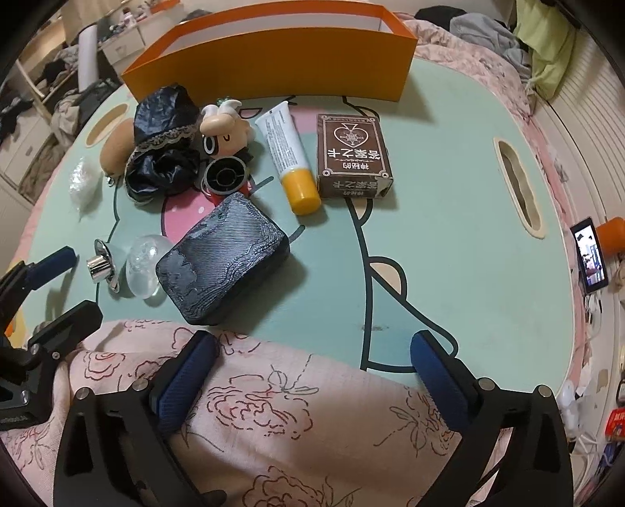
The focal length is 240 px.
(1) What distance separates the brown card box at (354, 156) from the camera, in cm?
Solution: 11.8 centimeters
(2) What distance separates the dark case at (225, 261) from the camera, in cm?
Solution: 9.6 centimeters
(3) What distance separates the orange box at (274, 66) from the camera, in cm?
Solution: 13.2 centimeters
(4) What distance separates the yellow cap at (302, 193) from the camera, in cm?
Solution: 11.6 centimeters
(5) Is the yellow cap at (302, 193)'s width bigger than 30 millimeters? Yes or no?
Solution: no
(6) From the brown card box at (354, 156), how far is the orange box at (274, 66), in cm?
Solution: 10.4 centimeters
